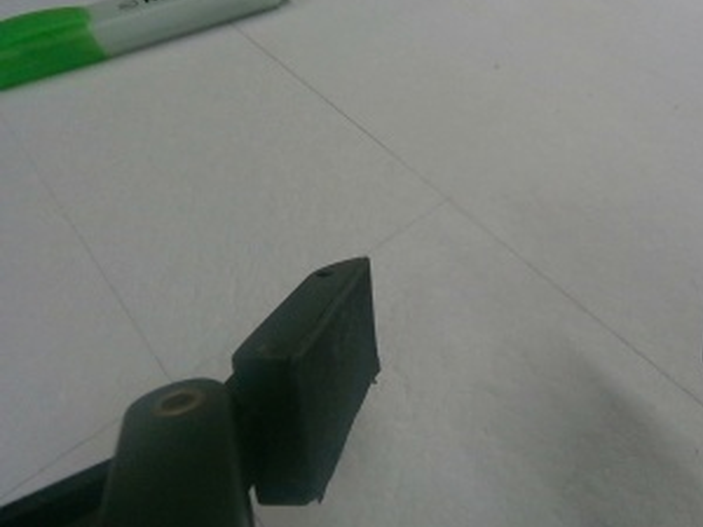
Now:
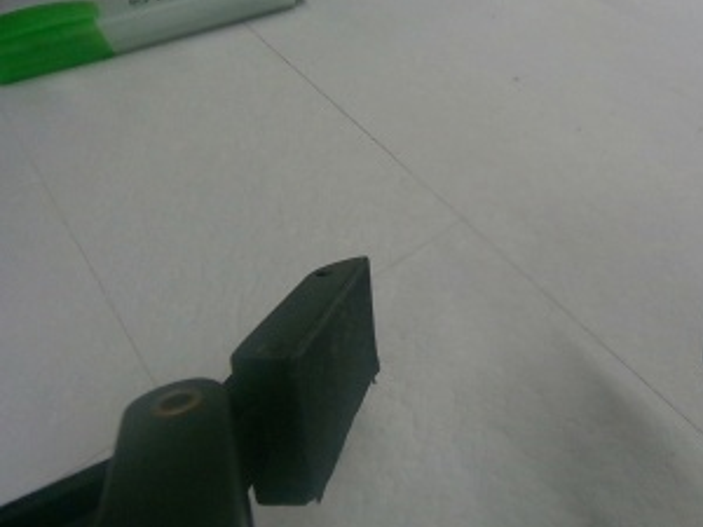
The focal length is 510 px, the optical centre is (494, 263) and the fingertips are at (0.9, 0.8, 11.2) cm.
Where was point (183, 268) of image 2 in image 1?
[181, 253]
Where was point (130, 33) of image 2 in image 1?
[121, 37]
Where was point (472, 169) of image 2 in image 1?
[456, 152]
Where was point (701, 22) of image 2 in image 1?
[676, 6]
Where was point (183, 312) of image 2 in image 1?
[183, 294]
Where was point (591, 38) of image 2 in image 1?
[569, 26]
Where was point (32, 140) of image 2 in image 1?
[32, 141]
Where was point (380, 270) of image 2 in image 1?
[370, 249]
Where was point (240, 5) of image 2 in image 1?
[227, 6]
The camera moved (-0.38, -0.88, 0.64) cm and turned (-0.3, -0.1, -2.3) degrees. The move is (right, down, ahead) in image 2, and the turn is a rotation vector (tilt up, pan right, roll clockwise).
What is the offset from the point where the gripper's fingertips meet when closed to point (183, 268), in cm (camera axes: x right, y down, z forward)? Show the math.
Match in image 1: (181, 253)
Lens distortion: small
Without the rotation = (181, 253) rotated by (0.3, 0.1, 2.3) degrees = (183, 238)
Parallax in y = 238 - 268 = -30 px
Pixels from centre = 238 - 263 = -25 px
Depth = (focal length × move down - pixels from centre × move ahead) / parallax = (510 × (-0.88) - (-25) × 0.64) / (-30) = (-448.8 - (-16)) / (-30) = -432.8 / (-30) = 14.4 cm
Right of the camera = (x - centre x) × depth / focal length = (183 - 494) × 14.4 / 510 = -8.8 cm
Down from the camera = (y - centre y) × depth / focal length = (268 - 263) × 14.4 / 510 = 0.1 cm
Offset = (right, down, depth) - fingertips = (-8.8, 0.1, 14.4) - (0.9, 0.8, 11.2) = (-9.7, -0.7, 3.2) cm
Would the fingertips close on that exact spot? no
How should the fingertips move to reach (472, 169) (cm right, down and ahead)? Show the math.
Match in image 1: (456, 152)
Lens distortion: small
Without the rotation = (456, 152) rotated by (0.3, 0.1, 2.3) degrees = (461, 148)
Parallax in y = 148 - 169 = -21 px
Pixels from centre = 148 - 263 = -115 px
Depth = (focal length × move down - pixels from centre × move ahead) / parallax = (510 × (-0.88) - (-115) × 0.64) / (-21) = (-448.8 - (-73.6)) / (-21) = -375.2 / (-21) = 17.9 cm
Right of the camera = (x - centre x) × depth / focal length = (472 - 494) × 17.9 / 510 = -0.8 cm
Down from the camera = (y - centre y) × depth / focal length = (169 - 263) × 17.9 / 510 = -3.3 cm
Offset = (right, down, depth) - fingertips = (-0.8, -3.3, 17.9) - (0.9, 0.8, 11.2) = (-1.7, -4.1, 6.7) cm
Would the fingertips close on that exact spot? no
